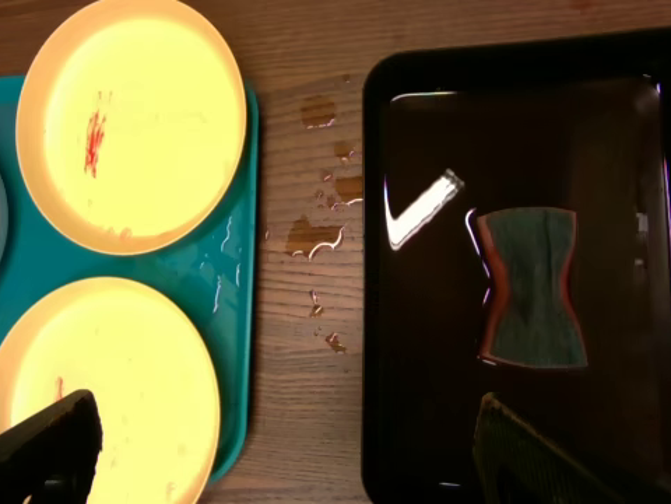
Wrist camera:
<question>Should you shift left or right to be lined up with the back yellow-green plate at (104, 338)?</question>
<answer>Left</answer>
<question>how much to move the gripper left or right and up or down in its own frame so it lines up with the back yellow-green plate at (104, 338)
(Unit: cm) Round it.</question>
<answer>Left: 14 centimetres, down: 13 centimetres</answer>
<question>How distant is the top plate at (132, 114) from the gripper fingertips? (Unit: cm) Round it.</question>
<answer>About 31 centimetres</answer>
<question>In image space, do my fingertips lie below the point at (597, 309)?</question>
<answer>Yes</answer>
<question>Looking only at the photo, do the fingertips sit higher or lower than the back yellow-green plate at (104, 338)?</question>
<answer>Lower</answer>
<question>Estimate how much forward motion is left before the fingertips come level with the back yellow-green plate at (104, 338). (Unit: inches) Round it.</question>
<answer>About 8 inches</answer>
